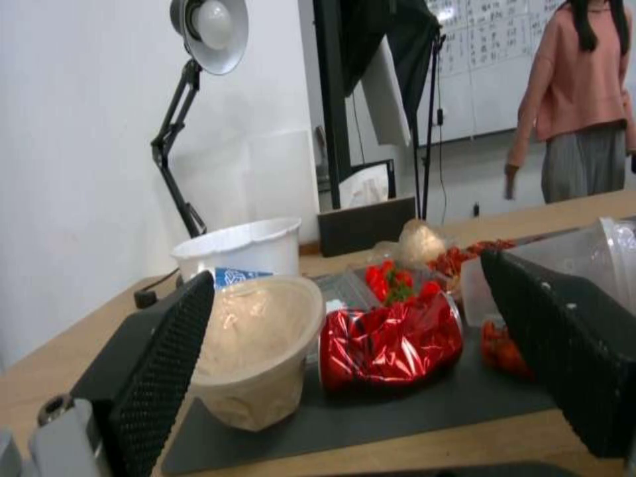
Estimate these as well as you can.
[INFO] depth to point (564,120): 1532 mm
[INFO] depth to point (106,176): 819 mm
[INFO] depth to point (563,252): 295 mm
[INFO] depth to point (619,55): 1453 mm
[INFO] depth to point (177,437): 277 mm
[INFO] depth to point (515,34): 2448 mm
